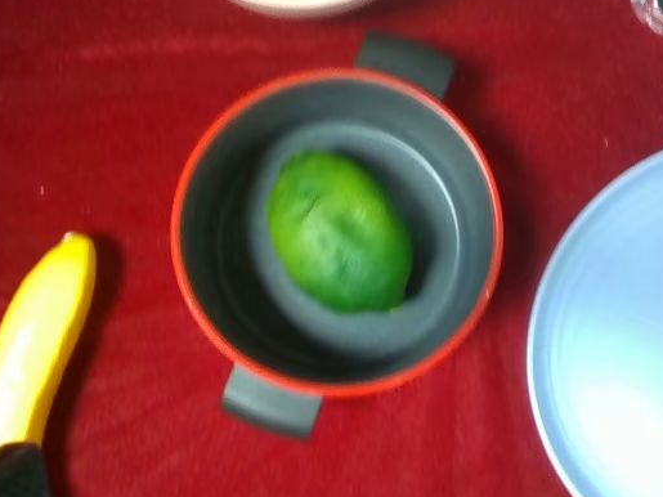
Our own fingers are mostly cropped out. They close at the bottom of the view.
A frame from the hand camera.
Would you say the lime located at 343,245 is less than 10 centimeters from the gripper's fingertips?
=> no
